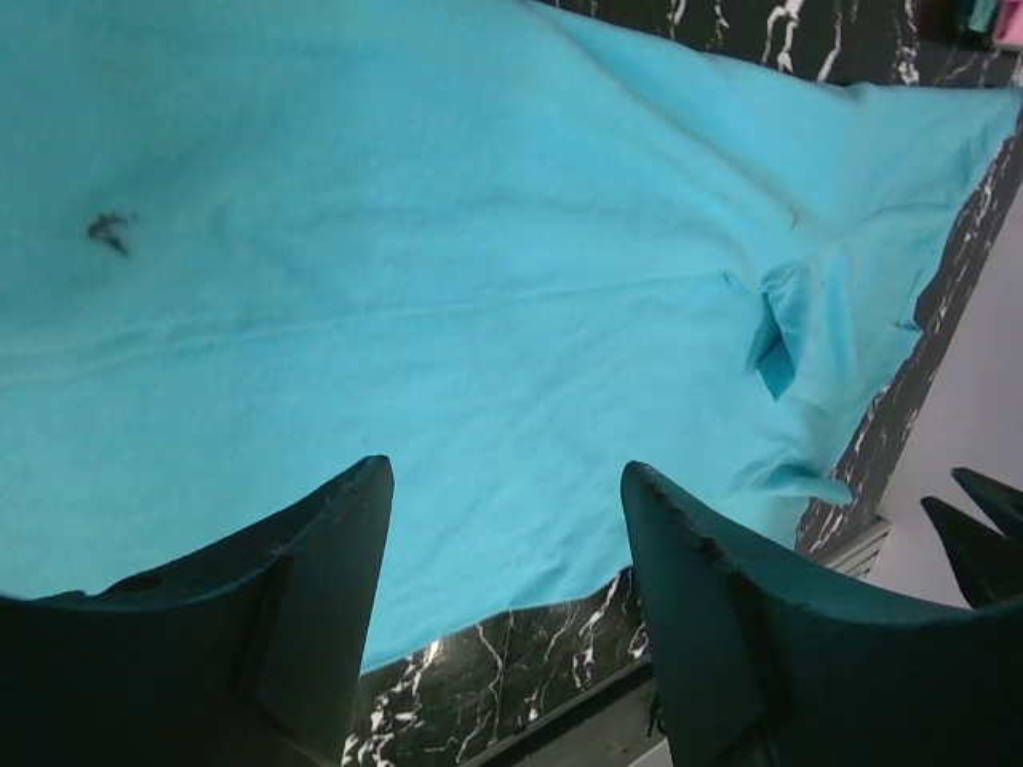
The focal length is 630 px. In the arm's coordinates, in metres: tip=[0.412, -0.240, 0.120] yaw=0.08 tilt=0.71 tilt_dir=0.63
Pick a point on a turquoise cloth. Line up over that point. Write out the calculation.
Turquoise cloth: at (517, 248)
Spot straight below the gripper: (336, 326)
Error right in the image ≈ 0.077 m
Error up in the image ≈ 0.017 m
Image right, in the arm's axes = (cos(yaw), sin(yaw)) = (cos(0.08), sin(0.08)) = (0.997, 0.080)
Image up, in the arm's axes = (-sin(yaw), cos(yaw)) = (-0.080, 0.997)
Move = error right * image right + error up * image up = 0.077 * (0.997, 0.080) + 0.017 * (-0.080, 0.997) = (0.075, 0.023) m
Target = tip + move = (0.412, -0.240) + (0.075, 0.023) = (0.487, -0.217) m
Distance to move = sqrt(0.075^2 + 0.023^2) = 0.078 m
Lined up before the move (within 0.02 m)? 0.078 >= 0.02, so no
